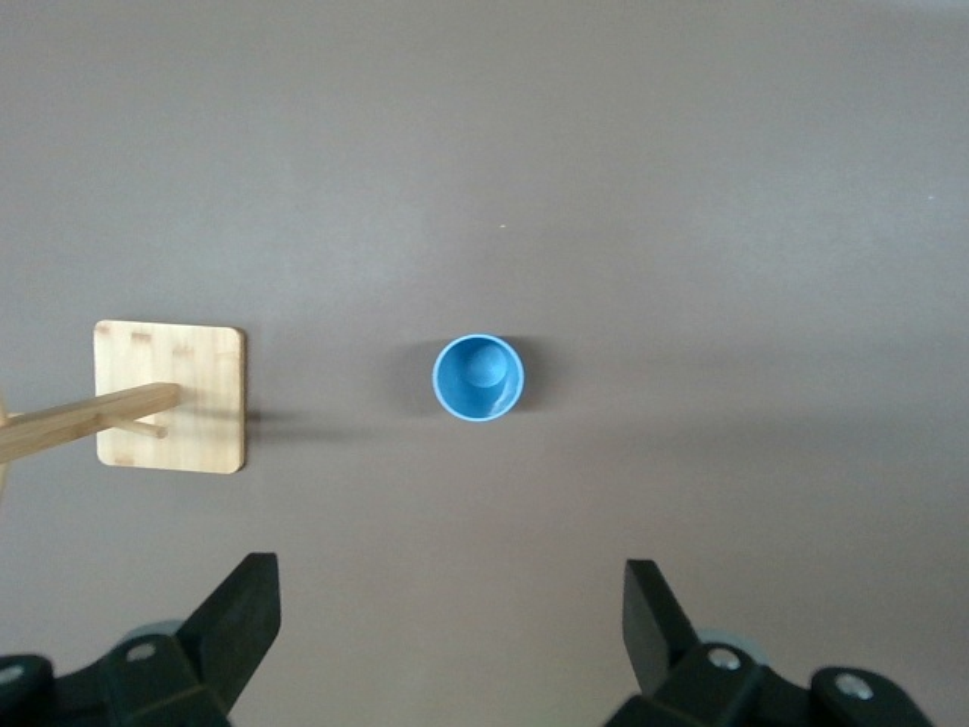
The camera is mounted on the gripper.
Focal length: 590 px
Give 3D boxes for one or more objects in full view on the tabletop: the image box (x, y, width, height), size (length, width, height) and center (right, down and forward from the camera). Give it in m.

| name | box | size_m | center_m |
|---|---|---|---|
| blue cup | [433, 333, 92, 90] | [0.086, 0.079, 0.062] | [-0.005, 0.012, 0.589] |

